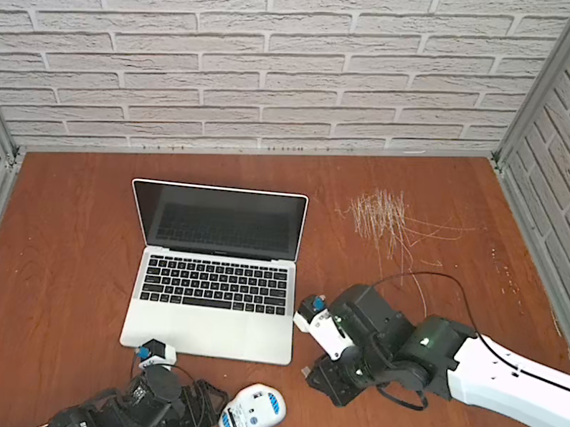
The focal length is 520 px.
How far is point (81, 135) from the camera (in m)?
1.236
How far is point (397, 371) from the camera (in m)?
0.591
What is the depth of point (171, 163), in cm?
122.6
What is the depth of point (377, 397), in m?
0.702
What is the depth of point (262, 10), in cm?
99.2
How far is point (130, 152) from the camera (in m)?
1.261
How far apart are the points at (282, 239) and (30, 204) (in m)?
0.558
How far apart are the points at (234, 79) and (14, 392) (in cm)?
73.2
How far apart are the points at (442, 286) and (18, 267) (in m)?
0.835
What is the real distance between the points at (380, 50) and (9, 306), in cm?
88.9
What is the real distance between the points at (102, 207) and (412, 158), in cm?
73.4
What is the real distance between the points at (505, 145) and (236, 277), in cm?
72.7
